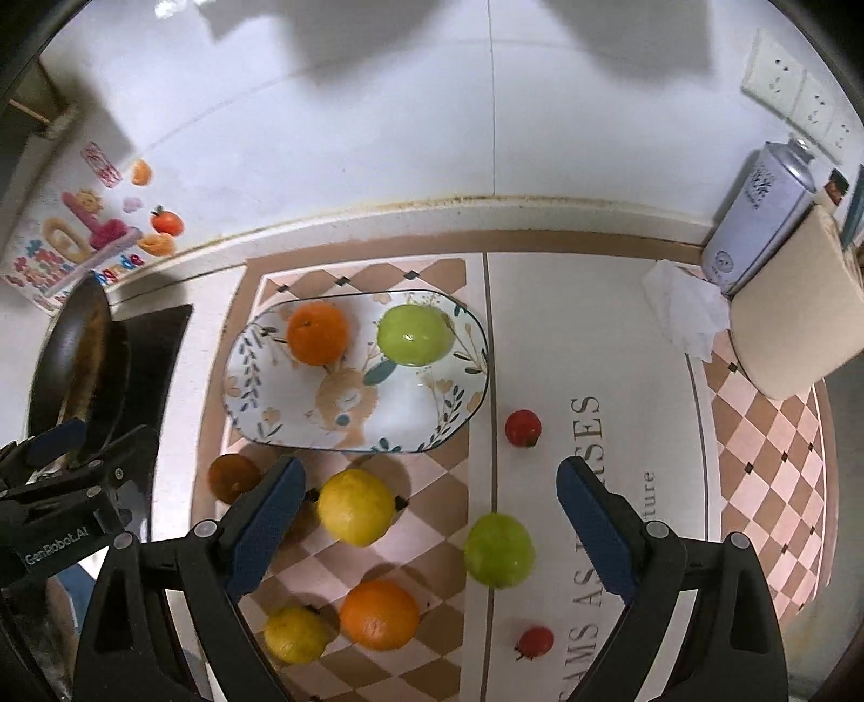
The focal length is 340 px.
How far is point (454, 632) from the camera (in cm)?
22.2
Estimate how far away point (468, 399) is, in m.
0.281
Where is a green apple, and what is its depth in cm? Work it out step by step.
Pixel: (414, 335)
Edges: (414, 367), (417, 304)
Span in the image = √((417 − 414)² + (367 − 304)²) = 63 px
Physical span ≈ 5.4 cm
Depth = focal length × physical span ÷ span in the image = 340 × 5.4 ÷ 63 = 29.1 cm
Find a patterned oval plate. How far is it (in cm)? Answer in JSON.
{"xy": [249, 389], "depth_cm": 32.2}
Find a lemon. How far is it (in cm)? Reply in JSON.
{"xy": [356, 506], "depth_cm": 22.4}
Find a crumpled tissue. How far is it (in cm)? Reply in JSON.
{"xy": [686, 308], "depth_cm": 29.3}
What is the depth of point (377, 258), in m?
0.380
